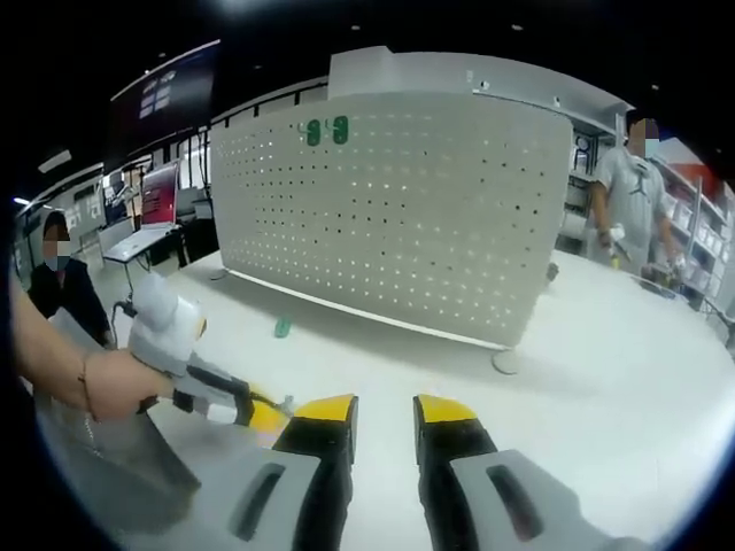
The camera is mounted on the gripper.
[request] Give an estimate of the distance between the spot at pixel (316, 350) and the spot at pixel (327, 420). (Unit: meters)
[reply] 0.298 metres.
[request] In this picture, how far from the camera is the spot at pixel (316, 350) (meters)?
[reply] 0.353 metres.
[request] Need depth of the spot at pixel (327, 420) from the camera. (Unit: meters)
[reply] 0.072 metres.
